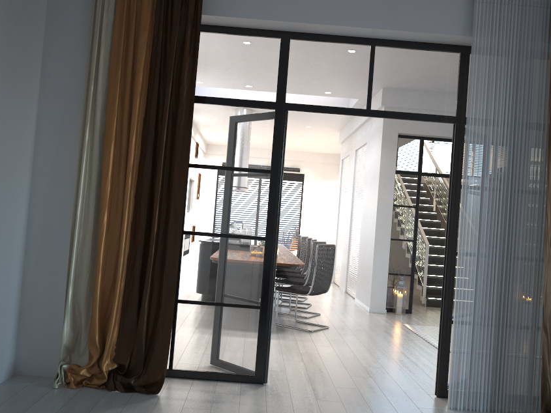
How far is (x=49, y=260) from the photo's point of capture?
163 inches

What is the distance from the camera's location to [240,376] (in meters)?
4.37

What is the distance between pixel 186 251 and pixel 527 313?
8.26 ft

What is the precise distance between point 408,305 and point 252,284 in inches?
198

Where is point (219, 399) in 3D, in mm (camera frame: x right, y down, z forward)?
(-381, 1313, 3925)

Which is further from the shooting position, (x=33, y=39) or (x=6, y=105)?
(x=33, y=39)

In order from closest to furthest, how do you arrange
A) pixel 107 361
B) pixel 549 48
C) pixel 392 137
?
pixel 107 361 < pixel 549 48 < pixel 392 137

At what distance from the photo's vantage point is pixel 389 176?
28.4 ft

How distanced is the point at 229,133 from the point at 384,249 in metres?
4.81

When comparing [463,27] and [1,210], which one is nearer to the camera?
[1,210]

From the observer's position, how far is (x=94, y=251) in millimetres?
4090

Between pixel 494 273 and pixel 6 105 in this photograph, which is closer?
pixel 6 105

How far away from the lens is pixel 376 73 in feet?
14.7

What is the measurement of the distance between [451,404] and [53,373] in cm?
285

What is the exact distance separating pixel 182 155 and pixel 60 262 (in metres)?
1.18

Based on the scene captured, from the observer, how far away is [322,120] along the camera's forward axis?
1174 cm

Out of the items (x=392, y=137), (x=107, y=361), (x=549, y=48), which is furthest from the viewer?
(x=392, y=137)

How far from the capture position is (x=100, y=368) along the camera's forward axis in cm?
398

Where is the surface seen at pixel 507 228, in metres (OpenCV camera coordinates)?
(1.67, 0.16, 4.20)

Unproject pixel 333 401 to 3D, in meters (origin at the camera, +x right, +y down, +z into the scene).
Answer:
(0.41, 1.38, 4.10)

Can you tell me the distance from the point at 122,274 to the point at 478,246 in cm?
255

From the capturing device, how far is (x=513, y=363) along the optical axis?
4.17m

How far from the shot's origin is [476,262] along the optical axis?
4.19 meters
